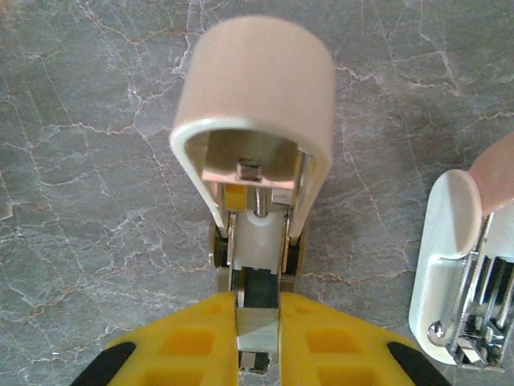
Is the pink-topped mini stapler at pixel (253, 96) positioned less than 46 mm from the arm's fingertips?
No
